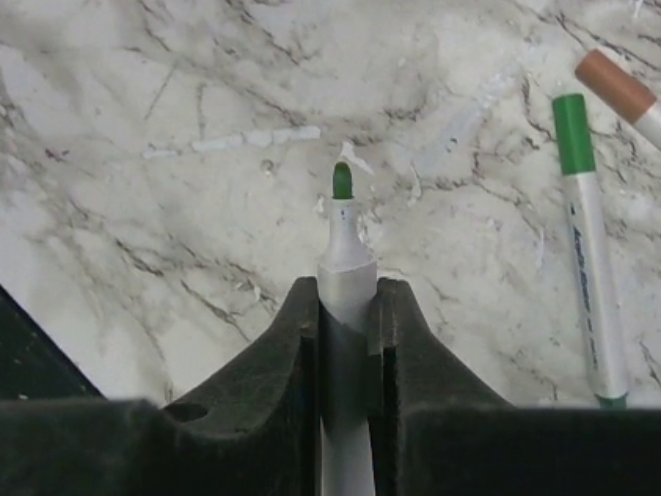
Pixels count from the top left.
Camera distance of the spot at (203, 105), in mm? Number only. 287
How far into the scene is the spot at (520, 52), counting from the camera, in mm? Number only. 237
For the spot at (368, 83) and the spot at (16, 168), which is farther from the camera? spot at (16, 168)
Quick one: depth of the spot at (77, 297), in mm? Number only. 322
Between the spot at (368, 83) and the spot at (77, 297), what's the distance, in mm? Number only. 181
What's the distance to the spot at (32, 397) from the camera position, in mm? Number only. 336
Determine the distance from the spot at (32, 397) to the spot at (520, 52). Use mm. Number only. 294
